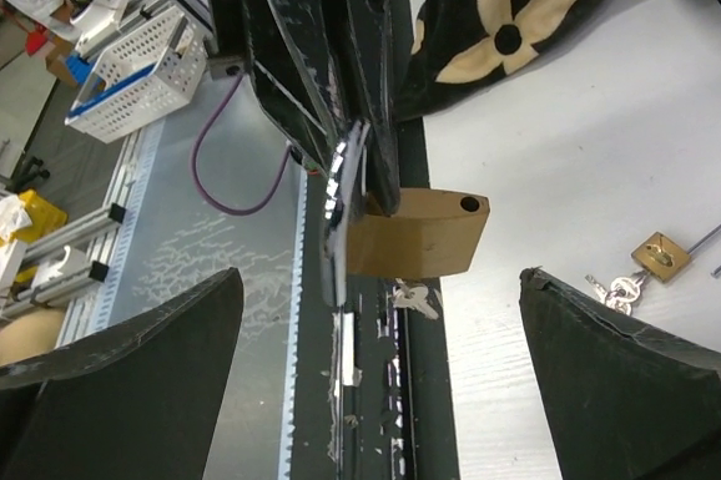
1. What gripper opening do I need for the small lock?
Roughly 3.0 centimetres.
